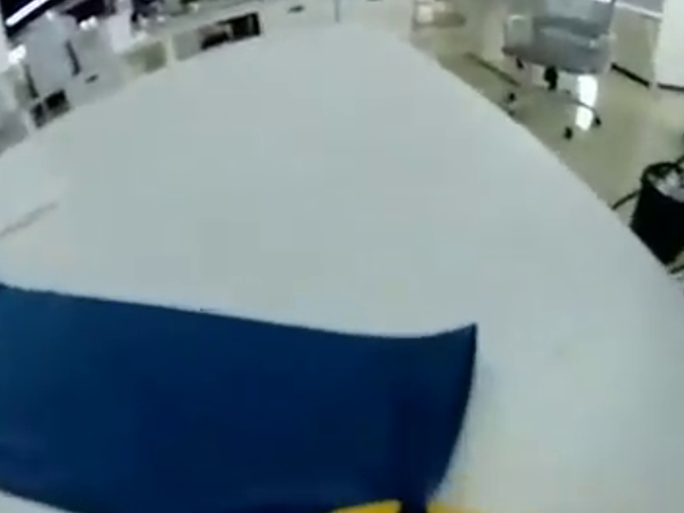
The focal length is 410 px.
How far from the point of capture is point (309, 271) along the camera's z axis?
8.28 inches

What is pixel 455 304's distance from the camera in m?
0.178

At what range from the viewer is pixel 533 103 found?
2252 mm

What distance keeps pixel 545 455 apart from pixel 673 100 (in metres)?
3.782

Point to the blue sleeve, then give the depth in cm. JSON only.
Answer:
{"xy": [212, 407], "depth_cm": 15.7}

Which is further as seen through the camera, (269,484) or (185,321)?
(185,321)

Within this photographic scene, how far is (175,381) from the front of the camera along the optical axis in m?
0.170

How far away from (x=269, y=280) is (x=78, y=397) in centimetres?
12.2

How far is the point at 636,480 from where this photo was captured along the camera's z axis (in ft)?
0.330

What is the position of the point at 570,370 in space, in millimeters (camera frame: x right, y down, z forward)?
(92, 44, 142)

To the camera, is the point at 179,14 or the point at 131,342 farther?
the point at 179,14

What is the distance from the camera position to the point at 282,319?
0.189 m

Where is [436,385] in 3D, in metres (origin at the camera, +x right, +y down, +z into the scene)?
(0.035, 0.049, 0.145)

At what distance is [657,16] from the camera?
6.799ft

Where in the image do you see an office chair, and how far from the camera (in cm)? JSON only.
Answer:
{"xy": [574, 39], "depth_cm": 183.4}

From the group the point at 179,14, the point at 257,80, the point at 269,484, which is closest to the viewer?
the point at 269,484

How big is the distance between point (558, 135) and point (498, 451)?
2220 millimetres

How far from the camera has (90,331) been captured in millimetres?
207

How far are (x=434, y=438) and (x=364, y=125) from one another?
0.275m
